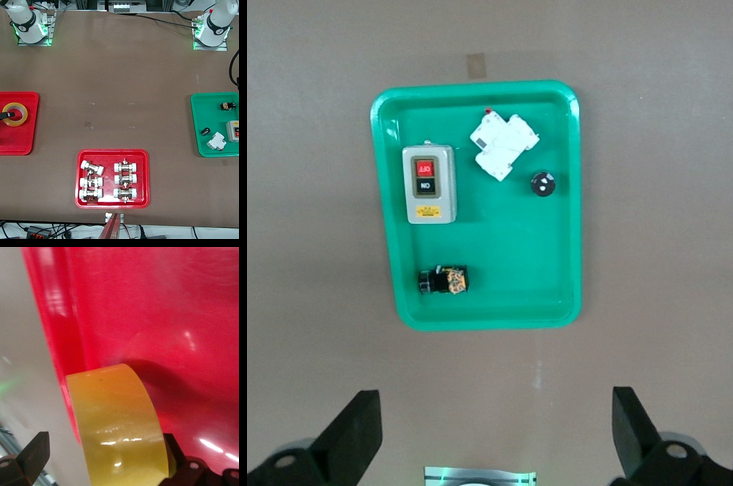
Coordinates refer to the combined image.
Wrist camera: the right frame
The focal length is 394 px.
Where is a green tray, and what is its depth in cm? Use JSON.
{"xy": [501, 294], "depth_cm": 58.3}
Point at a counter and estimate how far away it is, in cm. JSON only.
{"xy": [543, 183], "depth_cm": 48.7}
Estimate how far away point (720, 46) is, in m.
0.488
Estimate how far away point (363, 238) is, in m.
0.567
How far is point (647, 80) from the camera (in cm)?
50.1
